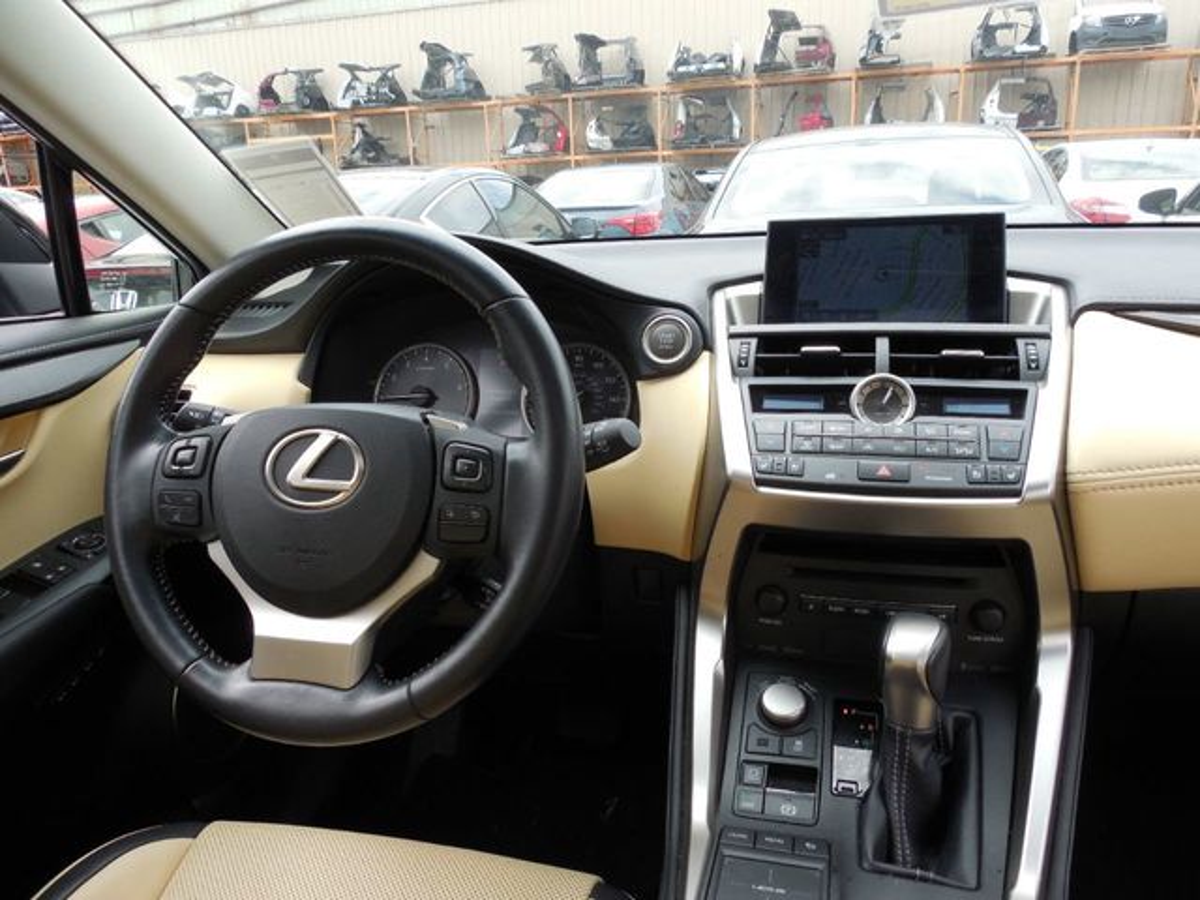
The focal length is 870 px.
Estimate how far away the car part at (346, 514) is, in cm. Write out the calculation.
Edges: (349, 216), (349, 745)
Real size ≈ 38.5 cm
Size in the image = 745 − 216 = 529 px
Distance = focal length × real size / size in the image = 870 × 38.5 / 529 = 63.3 cm
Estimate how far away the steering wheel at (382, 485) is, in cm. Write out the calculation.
Edges: (349, 216), (349, 746)
Real size ≈ 38.6 cm
Size in the image = 746 − 216 = 530 px
Distance = focal length × real size / size in the image = 870 × 38.6 / 530 = 63.4 cm
